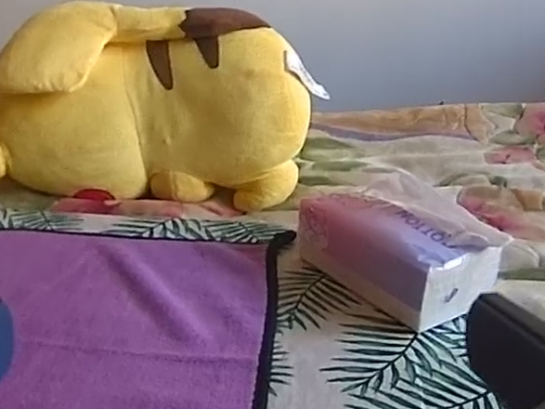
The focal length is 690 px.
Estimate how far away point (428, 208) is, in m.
0.530
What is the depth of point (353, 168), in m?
0.865
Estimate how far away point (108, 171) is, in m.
0.759
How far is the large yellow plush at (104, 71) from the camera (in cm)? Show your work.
True size ≈ 21.7 cm
Endpoints: (102, 189), (106, 3)
Size in pixels = √((106 − 102)² + (189 − 3)²) = 186 px
Distance from the camera = focal length × true size ÷ size in pixels = 690 × 21.7 ÷ 186 = 80.5 cm
